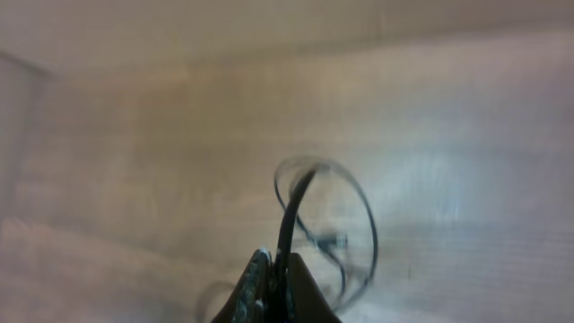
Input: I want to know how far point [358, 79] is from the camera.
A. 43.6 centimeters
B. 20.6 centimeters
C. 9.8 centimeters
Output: A.
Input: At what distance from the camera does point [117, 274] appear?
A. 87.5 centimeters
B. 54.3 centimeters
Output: B.
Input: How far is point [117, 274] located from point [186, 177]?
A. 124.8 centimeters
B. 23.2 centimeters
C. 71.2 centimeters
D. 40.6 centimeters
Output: B.
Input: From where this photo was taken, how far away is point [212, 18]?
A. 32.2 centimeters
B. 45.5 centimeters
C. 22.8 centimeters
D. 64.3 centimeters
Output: B.
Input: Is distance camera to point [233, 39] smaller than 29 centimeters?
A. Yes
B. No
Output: B.
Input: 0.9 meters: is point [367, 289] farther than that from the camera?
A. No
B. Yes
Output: A.
